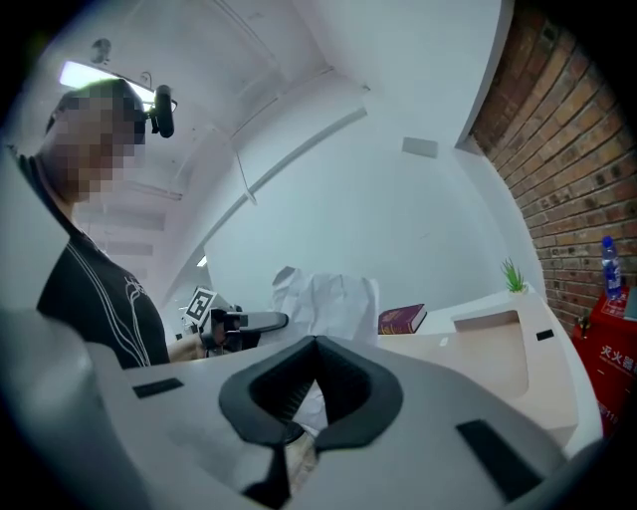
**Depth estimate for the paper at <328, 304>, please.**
254 millimetres

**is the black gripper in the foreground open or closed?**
it looks closed, with its tips together.

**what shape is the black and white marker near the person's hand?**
it's square.

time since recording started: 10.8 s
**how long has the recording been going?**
10.8 seconds

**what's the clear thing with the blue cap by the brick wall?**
it's a plastic bottle.

